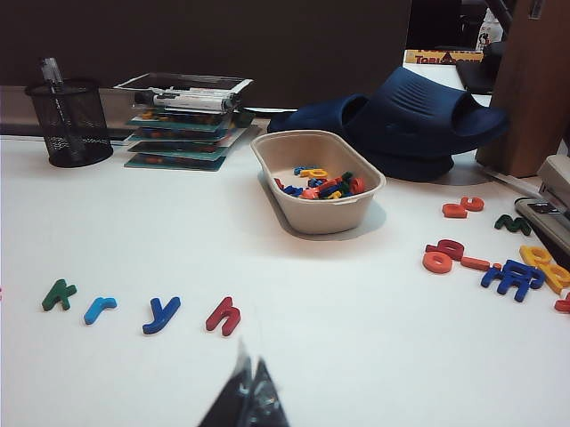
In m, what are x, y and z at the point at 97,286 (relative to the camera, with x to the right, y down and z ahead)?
(-0.160, 0.062, 0.339)

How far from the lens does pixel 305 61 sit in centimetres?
66.1

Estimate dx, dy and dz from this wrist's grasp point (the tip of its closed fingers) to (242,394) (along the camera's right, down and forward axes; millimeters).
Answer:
(-1, 0, -13)

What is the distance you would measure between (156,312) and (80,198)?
0.234 metres

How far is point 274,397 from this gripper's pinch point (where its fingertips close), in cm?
16.9

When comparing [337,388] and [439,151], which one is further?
[439,151]

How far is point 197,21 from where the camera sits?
0.646 m

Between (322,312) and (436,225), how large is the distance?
7.00 inches

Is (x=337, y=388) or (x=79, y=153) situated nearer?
(x=337, y=388)

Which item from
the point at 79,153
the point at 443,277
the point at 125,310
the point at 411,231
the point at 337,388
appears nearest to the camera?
the point at 337,388

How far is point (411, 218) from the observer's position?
432mm

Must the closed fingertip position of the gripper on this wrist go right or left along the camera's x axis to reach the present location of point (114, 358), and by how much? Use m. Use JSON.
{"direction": "left", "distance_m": 0.110}

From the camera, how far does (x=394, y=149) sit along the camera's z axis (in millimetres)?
494

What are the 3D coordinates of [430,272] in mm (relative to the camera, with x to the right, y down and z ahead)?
(123, 53, 354)

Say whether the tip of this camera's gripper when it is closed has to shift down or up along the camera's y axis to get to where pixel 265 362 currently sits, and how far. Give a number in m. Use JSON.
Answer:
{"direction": "down", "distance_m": 0.064}

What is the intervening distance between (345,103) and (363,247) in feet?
0.778

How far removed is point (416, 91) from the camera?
48.6 cm

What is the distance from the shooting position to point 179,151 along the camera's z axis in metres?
0.553

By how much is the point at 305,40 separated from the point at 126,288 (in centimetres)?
48.2

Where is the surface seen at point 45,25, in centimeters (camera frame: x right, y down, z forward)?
(-40.5, -31.1, 67.2)

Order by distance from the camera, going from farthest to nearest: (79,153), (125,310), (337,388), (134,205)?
(79,153), (134,205), (125,310), (337,388)

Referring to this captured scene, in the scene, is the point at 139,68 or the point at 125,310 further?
the point at 139,68

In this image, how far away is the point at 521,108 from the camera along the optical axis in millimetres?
476

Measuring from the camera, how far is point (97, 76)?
0.709 m

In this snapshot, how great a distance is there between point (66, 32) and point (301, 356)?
0.679 metres

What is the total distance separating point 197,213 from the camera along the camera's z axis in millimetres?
441

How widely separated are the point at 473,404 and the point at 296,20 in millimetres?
574
